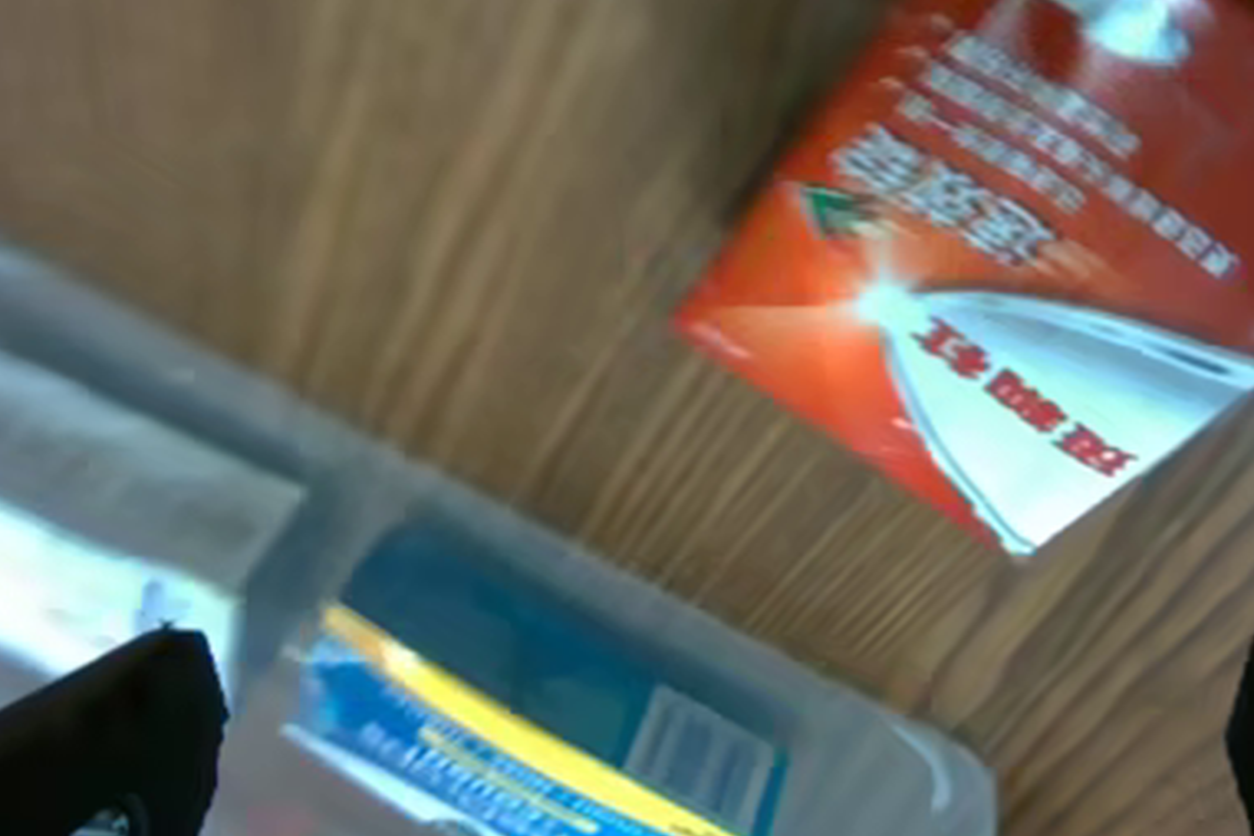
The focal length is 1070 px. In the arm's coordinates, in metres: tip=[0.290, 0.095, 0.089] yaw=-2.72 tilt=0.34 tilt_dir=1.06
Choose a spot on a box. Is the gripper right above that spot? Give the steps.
Box: pixel (1133, 162)
Where the gripper would land: (853, 263)
Error right in the image ≈ 0.034 m
Error up in the image ≈ 0.021 m
Image right, in the arm's axes = (cos(yaw), sin(yaw)) = (cos(-2.72), sin(-2.72)) = (-0.912, -0.409)
Image up, in the arm's axes = (-sin(yaw), cos(yaw)) = (0.409, -0.912)
Move = error right × image right + error up × image up = 0.034 × (-0.912, -0.409) + 0.021 × (0.409, -0.912) = (-0.022, -0.033) m
Goal = tip + move = (0.290, 0.095) + (-0.022, -0.033) = (0.268, 0.062) m
Distance to move = √((-0.022)² + (-0.033)²) = 0.040 m
Lined up (within 0.02 m)? 0.040 ≥ 0.02, so no
